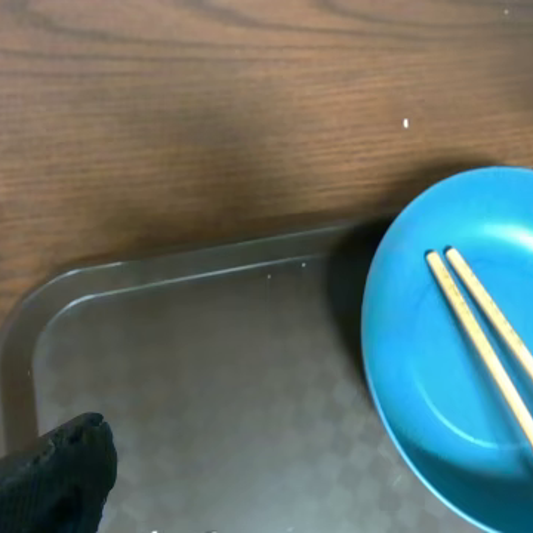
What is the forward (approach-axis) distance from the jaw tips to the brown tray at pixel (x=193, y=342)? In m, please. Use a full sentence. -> The gripper's remaining advance to be level with the brown tray at pixel (x=193, y=342) is 0.146 m.
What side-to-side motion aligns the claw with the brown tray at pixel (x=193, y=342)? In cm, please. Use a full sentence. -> To line the gripper up with the brown tray at pixel (x=193, y=342), it needs to move 7.6 cm left.
